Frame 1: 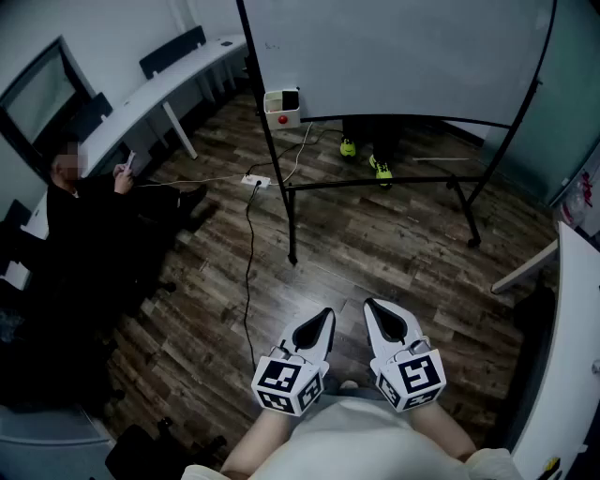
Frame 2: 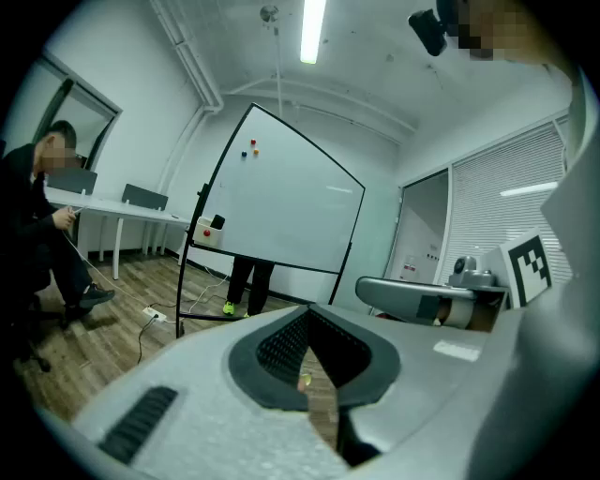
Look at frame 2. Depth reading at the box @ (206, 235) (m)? 0.56
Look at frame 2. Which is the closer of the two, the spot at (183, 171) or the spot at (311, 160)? spot at (311, 160)
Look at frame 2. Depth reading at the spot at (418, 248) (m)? 1.85
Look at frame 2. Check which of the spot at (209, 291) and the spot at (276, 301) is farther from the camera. spot at (276, 301)
